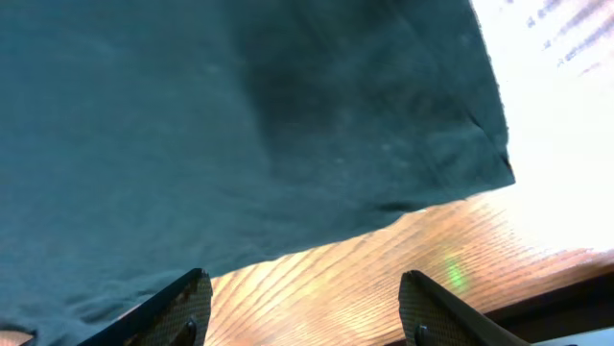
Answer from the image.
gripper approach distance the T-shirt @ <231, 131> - 59 mm
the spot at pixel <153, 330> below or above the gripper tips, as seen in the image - below
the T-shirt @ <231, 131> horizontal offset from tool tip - left: 32 mm
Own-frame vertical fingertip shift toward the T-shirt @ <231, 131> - up
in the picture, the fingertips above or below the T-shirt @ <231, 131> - below
